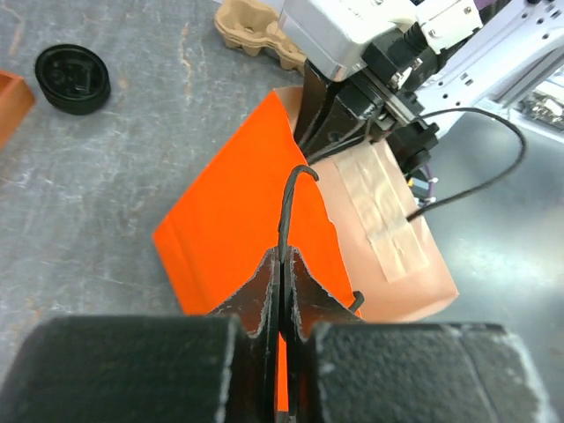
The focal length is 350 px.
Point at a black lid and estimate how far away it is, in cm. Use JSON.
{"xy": [73, 78], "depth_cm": 49.1}
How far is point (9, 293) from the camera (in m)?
0.400
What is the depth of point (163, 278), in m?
0.445
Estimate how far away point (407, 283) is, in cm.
25.7
